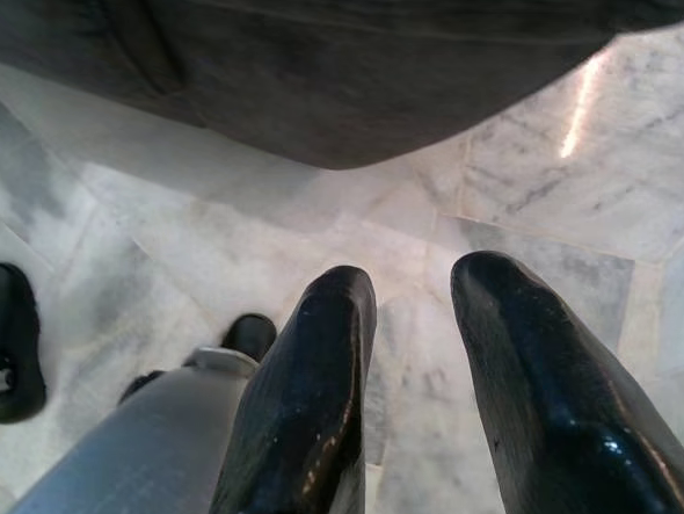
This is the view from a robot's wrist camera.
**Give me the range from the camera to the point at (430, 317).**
65.0 centimetres

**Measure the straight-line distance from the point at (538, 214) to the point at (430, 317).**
22.1 centimetres

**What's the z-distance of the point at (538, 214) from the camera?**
68.2 centimetres

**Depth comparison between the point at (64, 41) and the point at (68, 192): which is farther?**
the point at (68, 192)

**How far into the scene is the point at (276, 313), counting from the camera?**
62.6 centimetres

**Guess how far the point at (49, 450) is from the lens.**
58.6 centimetres

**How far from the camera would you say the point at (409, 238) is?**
65.0 centimetres

